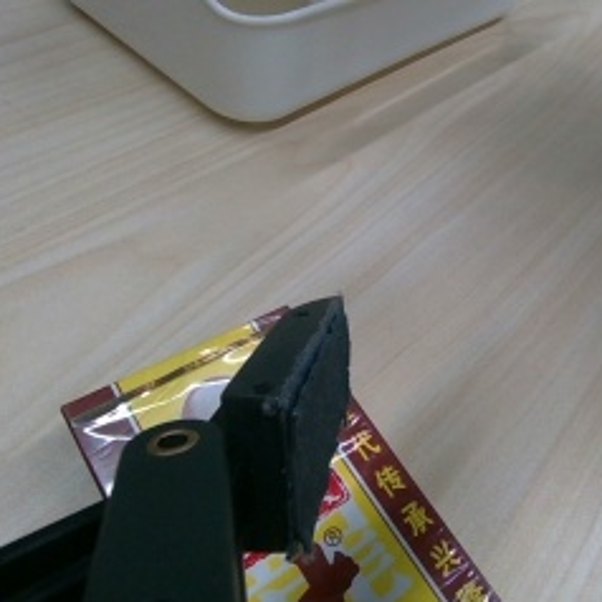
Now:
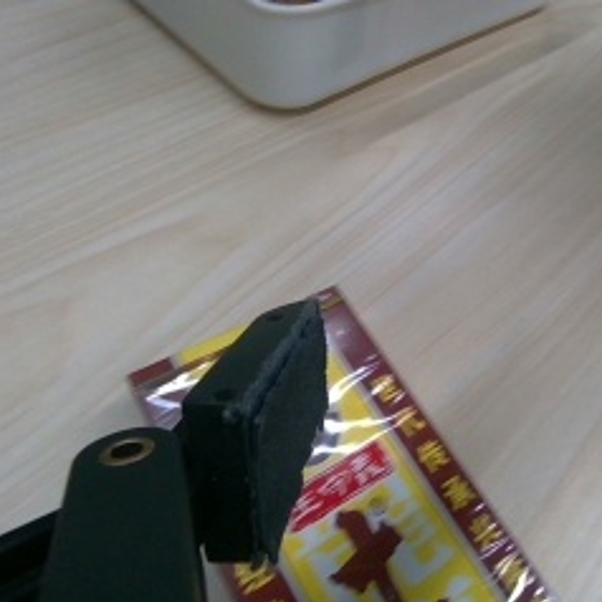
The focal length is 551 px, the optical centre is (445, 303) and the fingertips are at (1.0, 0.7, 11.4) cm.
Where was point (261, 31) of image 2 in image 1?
[225, 42]
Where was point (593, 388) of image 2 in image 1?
[553, 402]
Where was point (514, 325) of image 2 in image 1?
[473, 340]
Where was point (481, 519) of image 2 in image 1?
[442, 545]
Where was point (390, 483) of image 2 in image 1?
[346, 512]
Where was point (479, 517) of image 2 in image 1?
[439, 542]
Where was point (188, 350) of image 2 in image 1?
[130, 377]
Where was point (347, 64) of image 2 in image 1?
[314, 77]
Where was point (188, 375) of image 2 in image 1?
[130, 404]
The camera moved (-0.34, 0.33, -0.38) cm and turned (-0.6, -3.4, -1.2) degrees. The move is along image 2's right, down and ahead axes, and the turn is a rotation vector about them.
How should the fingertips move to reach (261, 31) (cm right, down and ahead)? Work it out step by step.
In image 1: (225, 42)
Lens distortion: small
Corrected for the turn = (225, 42) rotated by (0.6, 3.4, 1.2) degrees = (267, 36)
Parallax in x = 267 − 261 = 6 px, too small to triangulate
Estimated depth ≈ 19.2 cm
Right of the camera ≈ -6.5 cm
Down from the camera ≈ -9.6 cm
From the fingertips = (right, down, depth) − fingertips = (-6.5, -9.6, 19.2) − (1.0, 0.7, 11.4) = (-7.5, -10.3, 7.8) cm
Would closing now pinch that exact spot? no
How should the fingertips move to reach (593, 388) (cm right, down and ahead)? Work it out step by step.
In image 1: (553, 402)
Lens distortion: small
Corrected for the turn = (553, 402) rotated by (0.6, 3.4, 1.2) degrees = (585, 400)
Parallax in y = 400 − 388 = 12 px
Pixels from centre = 400 − 303 = 97 px
Depth = (focal length × move down − pixels from centre × move ahead) / parallax = (551 × 0.33 − 97 × (-0.38)) / 12 = (181.83 − (-36.86)) / 12 = 218.69 / 12 = 18.2 cm
Right of the camera = (x − centre x) × depth / focal length = (593 − 445) × 18.2 / 551 = 4.9 cm
Down from the camera = (y − centre y) × depth / focal length = (388 − 303) × 18.2 / 551 = 2.8 cm
From the fingertips = (right, down, depth) − fingertips = (4.9, 2.8, 18.2) − (1.0, 0.7, 11.4) = (3.9, 2.1, 6.8) cm
Would closing now pinch that exact spot? no
